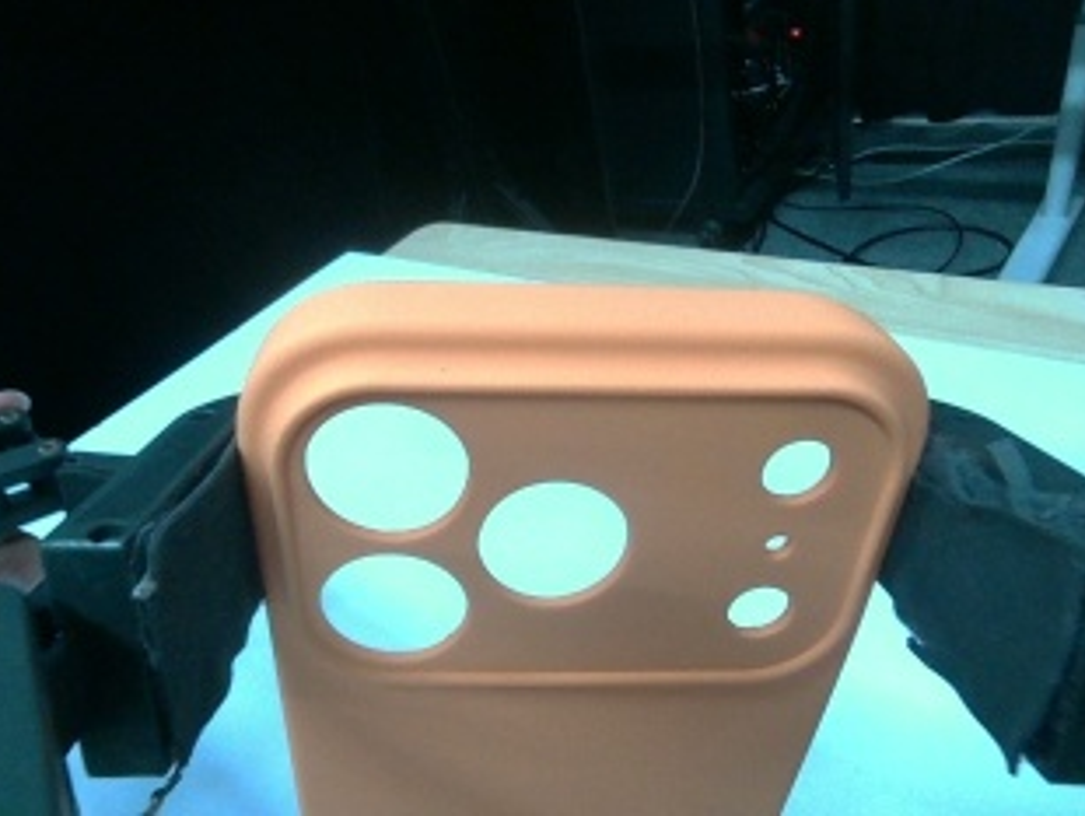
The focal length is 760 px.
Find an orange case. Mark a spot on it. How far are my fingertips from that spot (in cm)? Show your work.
Where the fingertips would meet: at (551, 438), depth ≈ 11.2 cm
Orange case: at (600, 702), depth ≈ 9.3 cm
Forward = object depth - fingertip depth = 9.3 - 11.2 = -1.9 cm
Right of the fingertips ≈ 0.4 cm
Down from the fingertips ≈ 3.1 cm
Total distance = √(forward² + right² + down²) = √((-1.9)² + 0.4² + 3.1²) = 3.7 cm
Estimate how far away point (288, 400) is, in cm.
7.5
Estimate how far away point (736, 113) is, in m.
1.615
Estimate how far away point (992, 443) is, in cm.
8.0
